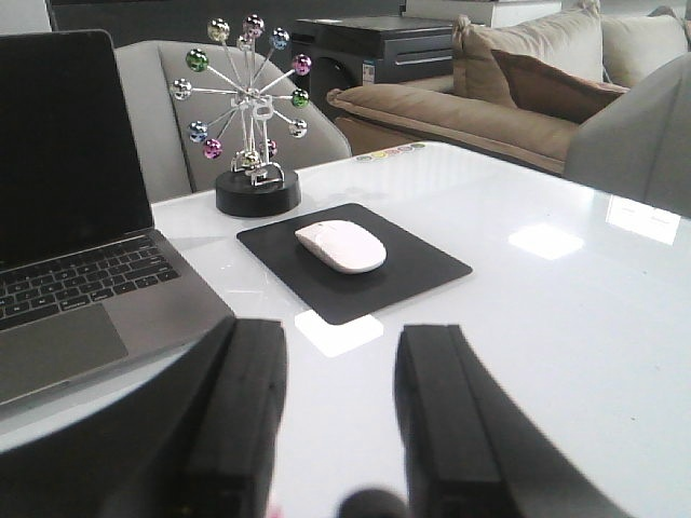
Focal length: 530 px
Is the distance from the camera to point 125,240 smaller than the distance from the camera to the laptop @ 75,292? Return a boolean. False
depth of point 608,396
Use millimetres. 365 mm
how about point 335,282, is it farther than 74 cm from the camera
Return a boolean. False
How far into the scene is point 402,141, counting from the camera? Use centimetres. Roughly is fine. 150 cm
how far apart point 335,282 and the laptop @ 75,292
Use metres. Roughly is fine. 0.23 m
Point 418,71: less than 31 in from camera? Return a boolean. False
